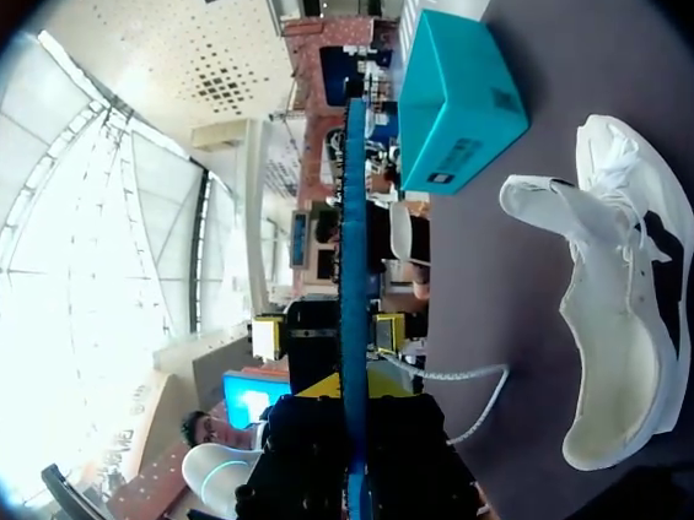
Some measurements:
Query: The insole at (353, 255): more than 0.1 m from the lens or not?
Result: no
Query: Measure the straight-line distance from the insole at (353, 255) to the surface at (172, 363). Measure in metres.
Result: Looks like 7.20 m.
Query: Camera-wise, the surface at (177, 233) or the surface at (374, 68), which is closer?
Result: That's the surface at (374, 68).
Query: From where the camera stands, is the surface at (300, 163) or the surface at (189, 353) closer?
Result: The surface at (189, 353).
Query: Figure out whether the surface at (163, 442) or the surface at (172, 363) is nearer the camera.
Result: The surface at (163, 442), I think.
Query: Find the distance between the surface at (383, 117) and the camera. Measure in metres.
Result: Approximately 4.12 m.
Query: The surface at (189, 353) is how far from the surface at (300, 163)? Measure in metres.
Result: They're about 5.94 m apart.
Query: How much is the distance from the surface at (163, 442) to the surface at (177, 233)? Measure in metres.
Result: Best guess: 5.66 m.
